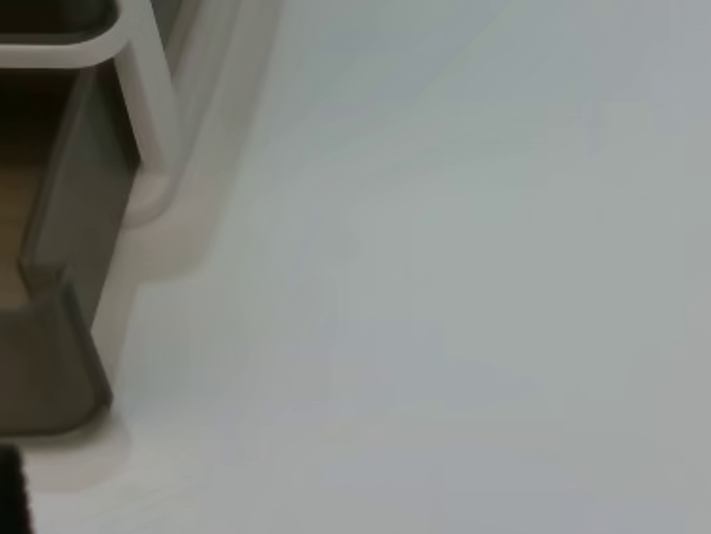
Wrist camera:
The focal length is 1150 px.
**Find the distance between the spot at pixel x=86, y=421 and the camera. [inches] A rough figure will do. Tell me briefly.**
The spot at pixel x=86, y=421 has a depth from the camera of 17 in.

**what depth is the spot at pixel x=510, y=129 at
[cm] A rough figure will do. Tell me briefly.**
From where the picture was taken, the spot at pixel x=510, y=129 is about 55 cm away.

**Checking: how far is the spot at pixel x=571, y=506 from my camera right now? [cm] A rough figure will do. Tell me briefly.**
The spot at pixel x=571, y=506 appears at a camera distance of 41 cm.

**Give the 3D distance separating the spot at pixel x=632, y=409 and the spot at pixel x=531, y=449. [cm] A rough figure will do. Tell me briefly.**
distance from the spot at pixel x=632, y=409 to the spot at pixel x=531, y=449 is roughly 4 cm

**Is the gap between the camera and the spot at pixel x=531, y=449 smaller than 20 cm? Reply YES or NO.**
NO

